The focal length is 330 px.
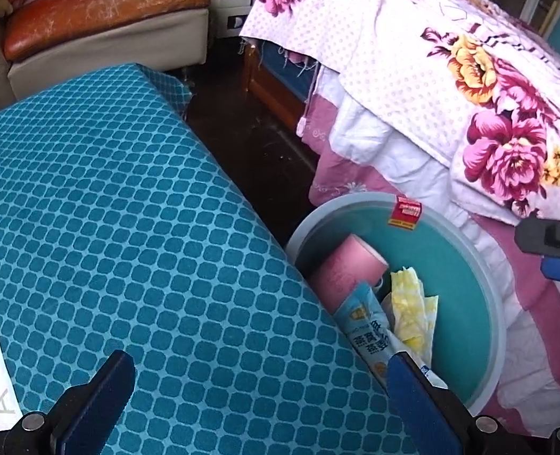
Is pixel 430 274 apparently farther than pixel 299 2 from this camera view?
No

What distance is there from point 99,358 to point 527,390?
1.743ft

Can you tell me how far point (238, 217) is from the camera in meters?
0.209

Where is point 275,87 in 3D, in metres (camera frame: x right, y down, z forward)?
(-0.007, -0.346, 0.754)

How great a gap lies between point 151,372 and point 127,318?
0.112ft

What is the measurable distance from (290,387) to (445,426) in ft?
0.337

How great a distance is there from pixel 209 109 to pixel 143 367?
1.112 metres

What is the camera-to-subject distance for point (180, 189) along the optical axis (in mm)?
216

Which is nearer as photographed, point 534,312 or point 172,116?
point 172,116

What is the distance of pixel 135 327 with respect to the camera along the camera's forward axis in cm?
16.0

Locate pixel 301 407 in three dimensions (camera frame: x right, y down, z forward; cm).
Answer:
(1.2, 9.2, 15.1)

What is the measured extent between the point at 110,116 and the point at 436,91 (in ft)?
1.253

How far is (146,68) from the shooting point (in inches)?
13.45

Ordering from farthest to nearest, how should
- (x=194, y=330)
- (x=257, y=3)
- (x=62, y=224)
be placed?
1. (x=257, y=3)
2. (x=62, y=224)
3. (x=194, y=330)

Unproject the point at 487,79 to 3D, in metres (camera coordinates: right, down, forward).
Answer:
(0.250, -0.186, 0.308)

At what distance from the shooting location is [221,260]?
191mm

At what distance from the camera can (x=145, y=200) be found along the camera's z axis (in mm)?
209

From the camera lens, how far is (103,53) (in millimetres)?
768

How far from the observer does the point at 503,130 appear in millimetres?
312

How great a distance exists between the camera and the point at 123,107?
26.5cm

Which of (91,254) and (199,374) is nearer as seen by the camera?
(199,374)

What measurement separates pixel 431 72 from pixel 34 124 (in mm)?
464

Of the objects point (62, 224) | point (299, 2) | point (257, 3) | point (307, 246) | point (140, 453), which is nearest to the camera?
point (140, 453)
